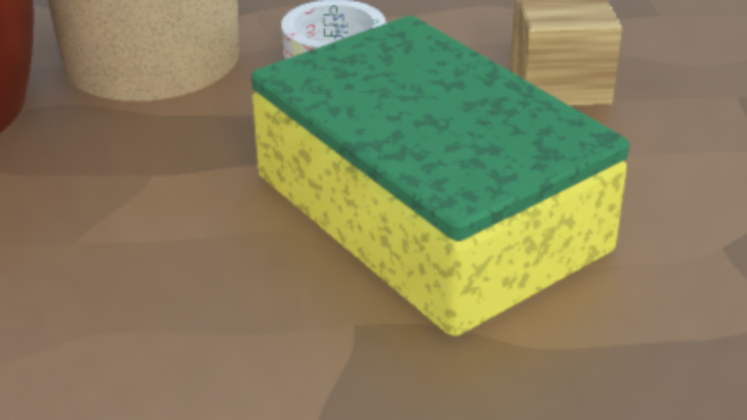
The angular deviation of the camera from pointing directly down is 53 degrees.
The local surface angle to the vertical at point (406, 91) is 90 degrees.
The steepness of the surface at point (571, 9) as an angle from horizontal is 0 degrees.
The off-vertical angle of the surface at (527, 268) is 0 degrees.
